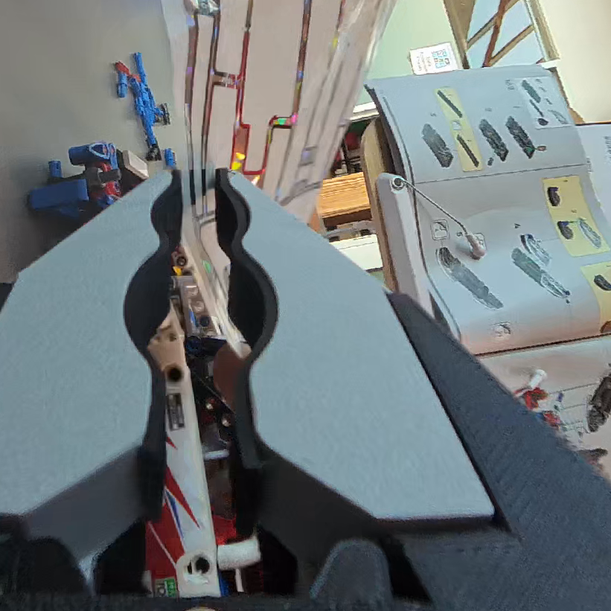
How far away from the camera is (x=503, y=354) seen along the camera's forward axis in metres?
0.526

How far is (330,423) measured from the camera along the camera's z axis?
0.077 m

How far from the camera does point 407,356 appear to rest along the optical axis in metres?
0.088

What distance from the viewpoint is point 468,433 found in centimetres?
7.9

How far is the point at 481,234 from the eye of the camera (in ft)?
1.763
